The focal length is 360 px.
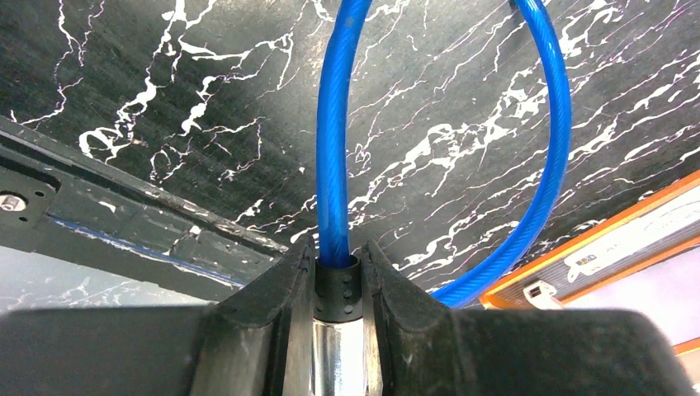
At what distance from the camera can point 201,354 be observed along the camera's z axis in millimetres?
31

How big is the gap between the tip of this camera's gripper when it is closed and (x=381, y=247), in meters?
0.284

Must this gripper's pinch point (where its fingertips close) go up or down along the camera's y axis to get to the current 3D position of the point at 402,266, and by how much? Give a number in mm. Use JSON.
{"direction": "down", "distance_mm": 67}

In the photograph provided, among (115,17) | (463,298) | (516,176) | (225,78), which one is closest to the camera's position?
(463,298)

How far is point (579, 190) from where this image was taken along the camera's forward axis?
0.400 m

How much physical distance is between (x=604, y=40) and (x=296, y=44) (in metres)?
0.228

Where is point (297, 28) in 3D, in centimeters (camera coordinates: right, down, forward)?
(-2.9, -11.0, 22.6)

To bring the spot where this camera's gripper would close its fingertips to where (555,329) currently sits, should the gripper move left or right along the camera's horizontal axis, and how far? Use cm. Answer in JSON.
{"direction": "right", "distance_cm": 2.2}

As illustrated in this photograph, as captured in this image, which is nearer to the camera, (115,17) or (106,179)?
(115,17)

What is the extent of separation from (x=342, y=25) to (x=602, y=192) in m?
0.410

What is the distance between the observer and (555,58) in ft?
0.690

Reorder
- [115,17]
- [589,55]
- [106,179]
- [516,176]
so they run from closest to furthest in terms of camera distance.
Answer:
[115,17]
[589,55]
[106,179]
[516,176]

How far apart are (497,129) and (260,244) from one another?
0.863ft

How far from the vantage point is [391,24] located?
0.763 feet

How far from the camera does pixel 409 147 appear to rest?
314mm

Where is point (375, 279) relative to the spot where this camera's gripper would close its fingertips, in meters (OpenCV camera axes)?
(0.011, 0.004, -0.052)

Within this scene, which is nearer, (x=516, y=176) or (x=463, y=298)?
(x=463, y=298)

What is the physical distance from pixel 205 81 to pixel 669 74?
373mm

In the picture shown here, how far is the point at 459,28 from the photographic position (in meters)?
0.241

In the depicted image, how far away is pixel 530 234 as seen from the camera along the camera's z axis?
0.634 ft

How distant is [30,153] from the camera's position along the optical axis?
26.6cm

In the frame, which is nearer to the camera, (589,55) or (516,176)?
(589,55)

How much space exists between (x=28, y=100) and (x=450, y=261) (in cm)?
45.1

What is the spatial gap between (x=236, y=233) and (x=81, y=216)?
0.454ft

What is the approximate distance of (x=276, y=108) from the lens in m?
0.267

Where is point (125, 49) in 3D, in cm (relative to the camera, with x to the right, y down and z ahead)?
(-13.7, -9.5, 22.1)

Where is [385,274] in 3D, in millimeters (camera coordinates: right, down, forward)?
(12, 20, 101)
